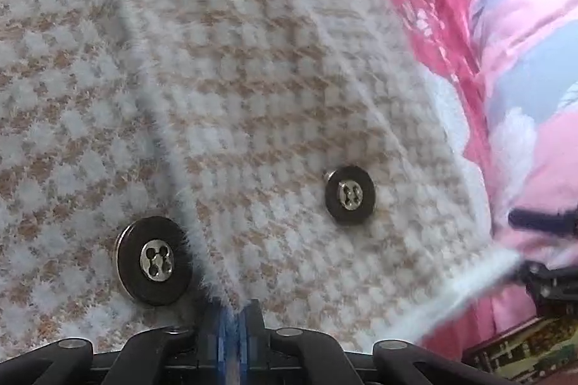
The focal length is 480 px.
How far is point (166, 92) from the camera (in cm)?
15.7
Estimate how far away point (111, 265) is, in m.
0.138
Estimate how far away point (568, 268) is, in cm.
25.1
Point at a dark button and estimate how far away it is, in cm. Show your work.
Position in the image: (152, 249)
Endpoints: (145, 218), (160, 306)
Apparent span = √((160 − 145)² + (306 − 218)²) = 89 px
Actual span ≈ 2.8 cm
Depth = focal length × actual span ÷ apparent span = 480 × 2.8 ÷ 89 = 15.1 cm
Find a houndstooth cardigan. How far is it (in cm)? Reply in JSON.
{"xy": [32, 37], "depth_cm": 13.0}
